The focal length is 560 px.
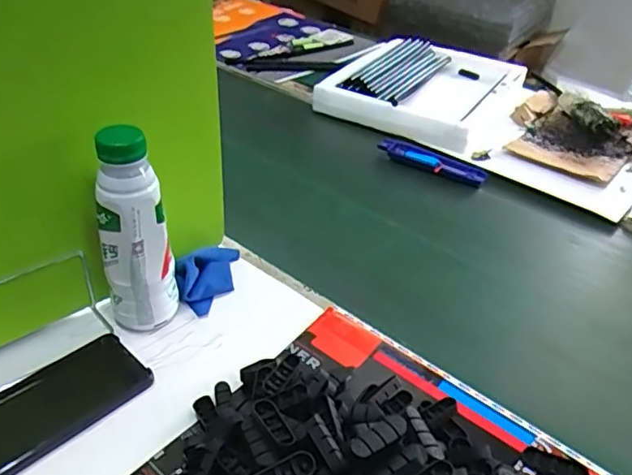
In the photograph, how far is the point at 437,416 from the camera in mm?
469

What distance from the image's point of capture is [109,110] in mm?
440

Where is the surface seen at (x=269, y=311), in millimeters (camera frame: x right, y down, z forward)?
(-48, 77, 578)

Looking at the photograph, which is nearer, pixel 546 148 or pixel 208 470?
pixel 208 470

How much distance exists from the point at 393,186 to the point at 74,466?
56.4cm

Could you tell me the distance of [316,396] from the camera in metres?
0.439

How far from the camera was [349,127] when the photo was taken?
99.6 cm

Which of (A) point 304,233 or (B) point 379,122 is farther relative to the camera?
(B) point 379,122

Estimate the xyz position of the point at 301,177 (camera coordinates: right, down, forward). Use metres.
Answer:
(-0.021, -0.088, 0.812)

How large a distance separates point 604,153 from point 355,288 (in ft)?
1.785

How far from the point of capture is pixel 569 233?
78.8 cm

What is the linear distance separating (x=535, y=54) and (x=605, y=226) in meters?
1.936

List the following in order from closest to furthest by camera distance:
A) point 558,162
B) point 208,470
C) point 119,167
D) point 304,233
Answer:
point 208,470, point 119,167, point 304,233, point 558,162

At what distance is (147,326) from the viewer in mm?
544

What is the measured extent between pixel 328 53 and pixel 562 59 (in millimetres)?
1425

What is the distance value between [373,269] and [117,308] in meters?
0.303

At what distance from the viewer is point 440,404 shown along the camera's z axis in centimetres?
47.3

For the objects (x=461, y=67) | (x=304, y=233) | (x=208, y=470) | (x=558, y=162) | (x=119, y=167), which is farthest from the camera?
(x=461, y=67)

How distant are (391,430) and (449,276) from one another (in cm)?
33.8

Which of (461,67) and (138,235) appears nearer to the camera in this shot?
(138,235)

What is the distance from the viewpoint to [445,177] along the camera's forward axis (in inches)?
33.33

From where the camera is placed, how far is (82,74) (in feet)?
1.177

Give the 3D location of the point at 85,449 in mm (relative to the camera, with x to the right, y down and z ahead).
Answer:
(-187, 172, 448)
